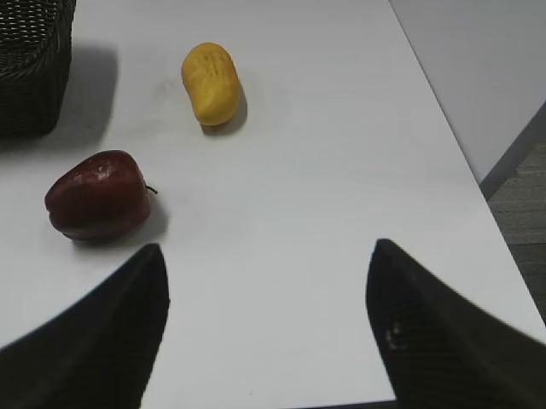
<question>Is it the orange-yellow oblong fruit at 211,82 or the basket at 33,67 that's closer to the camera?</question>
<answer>The basket</answer>
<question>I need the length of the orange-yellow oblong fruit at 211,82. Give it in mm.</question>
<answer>102 millimetres</answer>
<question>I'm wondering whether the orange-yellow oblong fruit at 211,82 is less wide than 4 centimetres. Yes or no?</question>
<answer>No</answer>
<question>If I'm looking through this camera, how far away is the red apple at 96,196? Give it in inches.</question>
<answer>13.2 inches</answer>
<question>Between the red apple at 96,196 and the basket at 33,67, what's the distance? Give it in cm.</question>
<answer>13.5 centimetres</answer>
